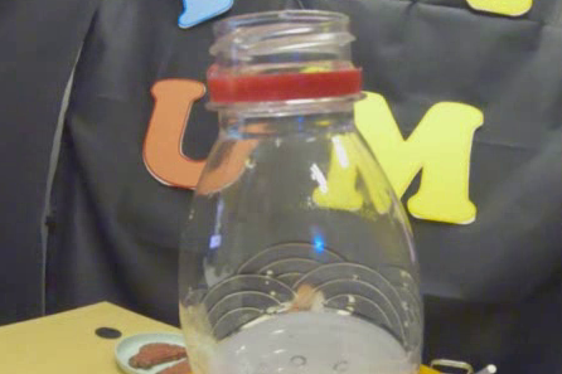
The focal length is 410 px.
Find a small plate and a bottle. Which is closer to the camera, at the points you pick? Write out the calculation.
Small plate: pixel (132, 341), depth: about 67.0 cm
Bottle: pixel (301, 285), depth: about 8.7 cm
Compare the depths: 8.7 < 67.0
Closer to the camera: bottle
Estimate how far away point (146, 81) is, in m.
1.033
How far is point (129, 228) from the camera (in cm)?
95.1
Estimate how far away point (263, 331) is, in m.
0.089
